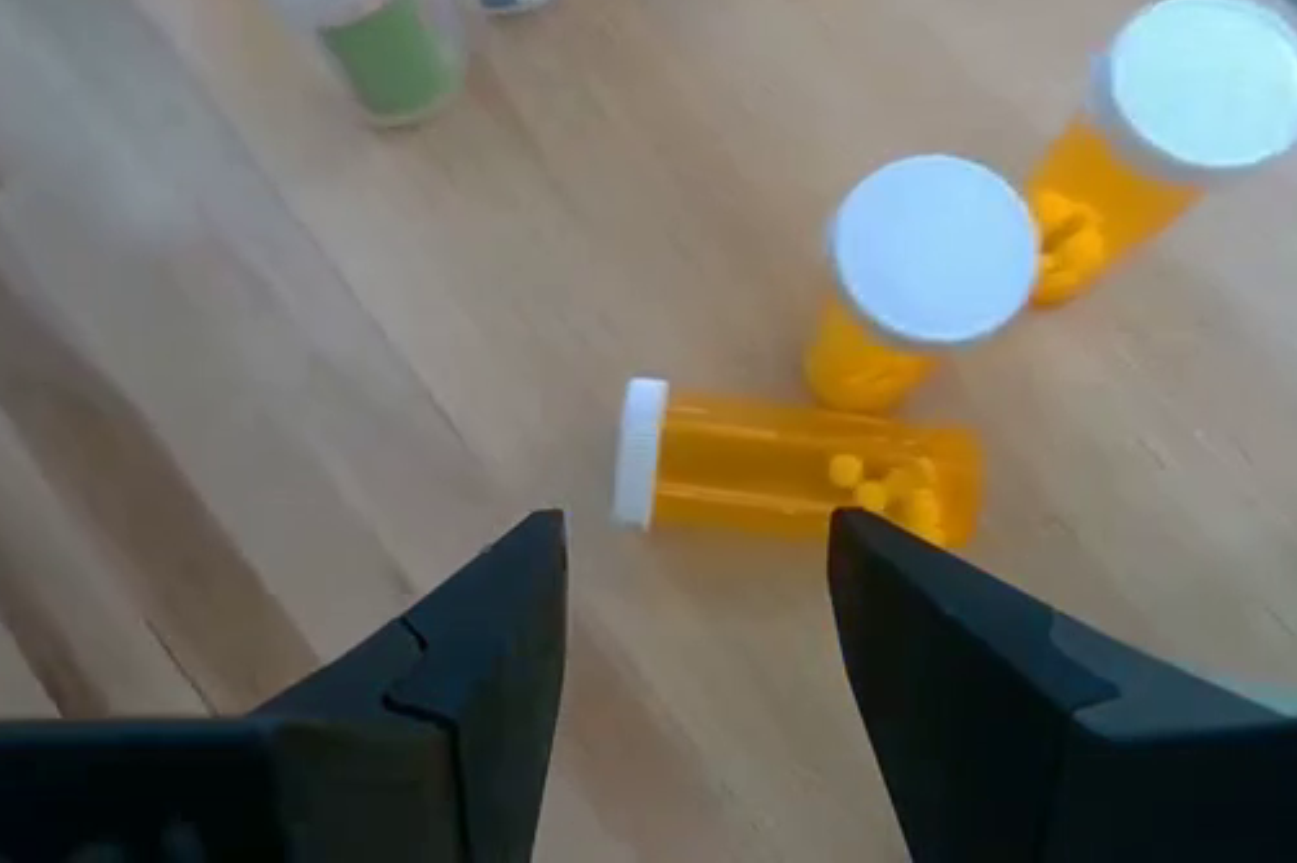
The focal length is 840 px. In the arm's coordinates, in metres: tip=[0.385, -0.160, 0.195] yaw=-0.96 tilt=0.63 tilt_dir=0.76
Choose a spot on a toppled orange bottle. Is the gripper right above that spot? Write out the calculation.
Toppled orange bottle: pixel (794, 474)
Spot straight below the gripper: (715, 568)
Gap right in the picture ≈ 0.014 m
Gap up in the picture ≈ 0.015 m
Picture right, in the arm's axes = (cos(yaw), sin(yaw)) = (cos(-0.96), sin(-0.96)) = (0.574, -0.819)
Picture up, in the arm's axes = (-sin(yaw), cos(yaw)) = (0.819, 0.574)
Move = gap right × picture right + gap up × picture up = 0.014 × (0.574, -0.819) + 0.015 × (0.819, 0.574) = (0.020, -0.003) m
New position = tip + move = (0.385, -0.160) + (0.020, -0.003) = (0.405, -0.163) m
Length of the move = √(0.020² + (-0.003)²) = 0.02022 m
Lined up (within 0.02 m)? 0.02022 ≥ 0.02, so no
